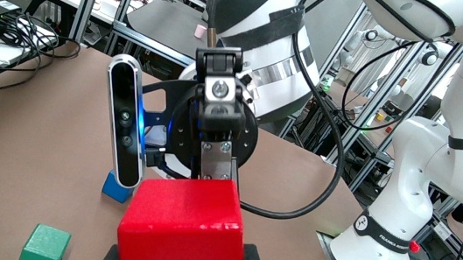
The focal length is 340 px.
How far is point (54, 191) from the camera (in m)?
0.630
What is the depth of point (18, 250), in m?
0.497
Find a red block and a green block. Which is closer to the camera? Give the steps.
Red block: pixel (180, 226), depth ≈ 13.4 cm
Green block: pixel (42, 252), depth ≈ 45.5 cm
Compare the depths: 13.4 < 45.5
Answer: red block
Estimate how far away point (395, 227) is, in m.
0.782
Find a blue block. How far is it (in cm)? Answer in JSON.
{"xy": [112, 192], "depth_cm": 68.2}
